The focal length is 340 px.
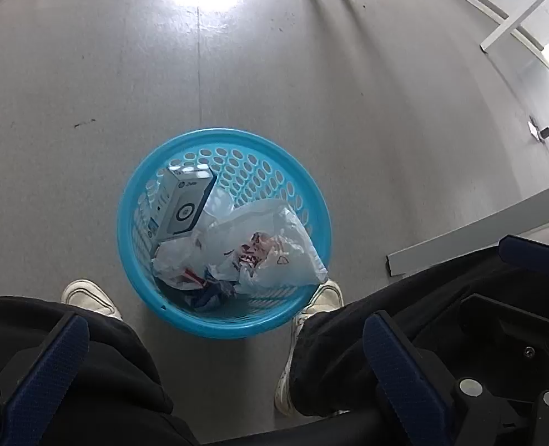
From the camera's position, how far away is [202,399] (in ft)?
1.740

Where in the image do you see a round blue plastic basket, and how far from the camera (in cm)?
[143, 188], 38.7 cm

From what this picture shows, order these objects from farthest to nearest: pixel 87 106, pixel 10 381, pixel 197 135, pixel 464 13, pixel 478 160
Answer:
pixel 464 13
pixel 478 160
pixel 87 106
pixel 197 135
pixel 10 381

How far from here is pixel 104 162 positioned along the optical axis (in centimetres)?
59.3

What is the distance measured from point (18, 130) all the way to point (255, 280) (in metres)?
0.576

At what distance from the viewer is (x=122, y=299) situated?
0.535 metres

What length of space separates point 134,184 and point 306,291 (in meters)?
0.235

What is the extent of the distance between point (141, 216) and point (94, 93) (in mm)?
408

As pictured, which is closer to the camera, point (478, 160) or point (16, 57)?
point (16, 57)

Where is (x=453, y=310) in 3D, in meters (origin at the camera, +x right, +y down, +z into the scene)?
(0.140, 0.066, 0.232)

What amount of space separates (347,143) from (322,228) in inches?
17.53

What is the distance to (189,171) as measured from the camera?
433mm

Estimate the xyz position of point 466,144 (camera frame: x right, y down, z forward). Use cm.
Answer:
(67.2, -26.5, 103.0)

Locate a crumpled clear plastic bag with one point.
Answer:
(271, 252)

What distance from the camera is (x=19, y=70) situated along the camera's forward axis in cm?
57.4

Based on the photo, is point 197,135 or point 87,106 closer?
point 197,135

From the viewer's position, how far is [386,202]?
802mm

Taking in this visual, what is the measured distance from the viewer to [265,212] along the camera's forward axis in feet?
1.480

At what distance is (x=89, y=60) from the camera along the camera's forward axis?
64.4cm
